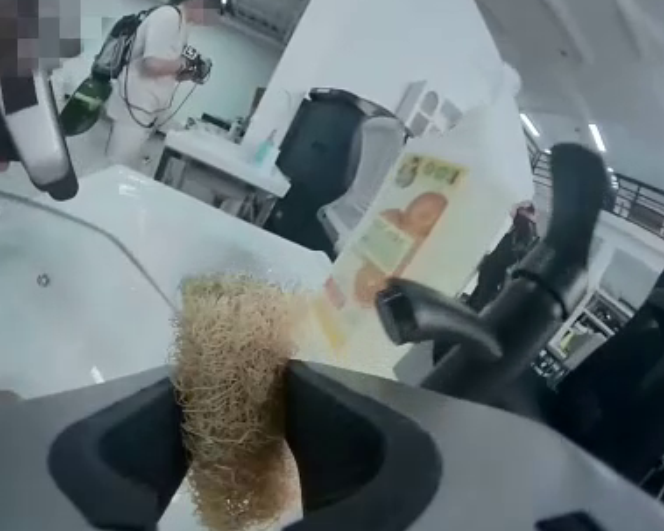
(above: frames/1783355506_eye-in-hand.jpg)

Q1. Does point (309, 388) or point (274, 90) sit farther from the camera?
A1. point (274, 90)

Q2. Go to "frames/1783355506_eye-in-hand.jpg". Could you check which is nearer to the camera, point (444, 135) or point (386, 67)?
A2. point (444, 135)

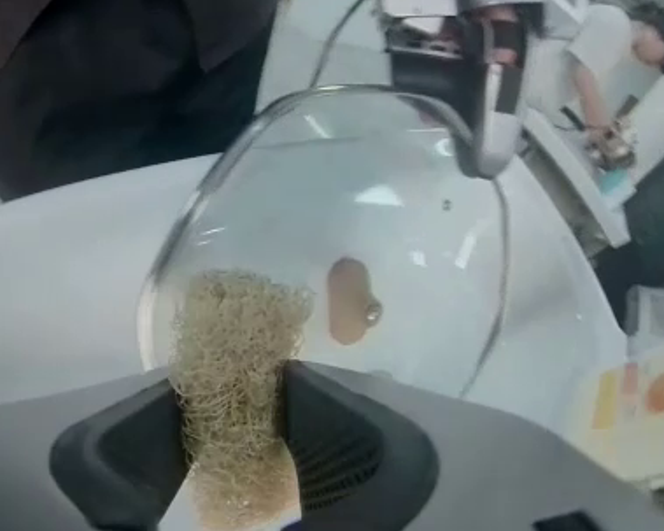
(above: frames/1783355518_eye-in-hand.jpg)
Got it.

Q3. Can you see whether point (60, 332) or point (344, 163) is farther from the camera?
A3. point (344, 163)

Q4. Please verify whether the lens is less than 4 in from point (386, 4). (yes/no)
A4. No.

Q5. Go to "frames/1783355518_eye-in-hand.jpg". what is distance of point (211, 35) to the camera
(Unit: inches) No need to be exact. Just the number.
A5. 6

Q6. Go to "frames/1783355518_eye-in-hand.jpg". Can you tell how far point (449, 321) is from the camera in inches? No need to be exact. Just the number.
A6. 13

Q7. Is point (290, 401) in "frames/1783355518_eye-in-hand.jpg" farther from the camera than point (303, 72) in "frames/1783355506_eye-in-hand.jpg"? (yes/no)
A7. No.

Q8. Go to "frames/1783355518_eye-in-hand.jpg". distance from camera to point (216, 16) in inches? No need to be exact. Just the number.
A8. 6

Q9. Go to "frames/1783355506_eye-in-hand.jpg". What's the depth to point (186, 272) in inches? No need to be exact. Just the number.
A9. 13

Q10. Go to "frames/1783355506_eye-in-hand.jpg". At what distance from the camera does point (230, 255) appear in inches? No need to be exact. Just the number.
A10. 14

